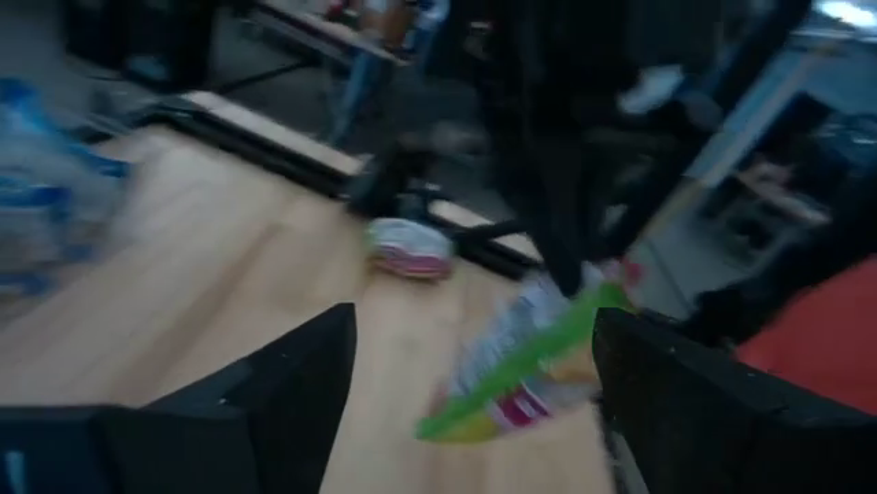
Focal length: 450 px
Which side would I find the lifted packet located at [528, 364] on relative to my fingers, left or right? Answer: Right.
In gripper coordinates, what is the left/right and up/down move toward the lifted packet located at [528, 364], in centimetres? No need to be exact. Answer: Right by 3 centimetres / down by 6 centimetres.
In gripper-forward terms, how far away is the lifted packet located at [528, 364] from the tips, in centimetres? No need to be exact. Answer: 8 centimetres.
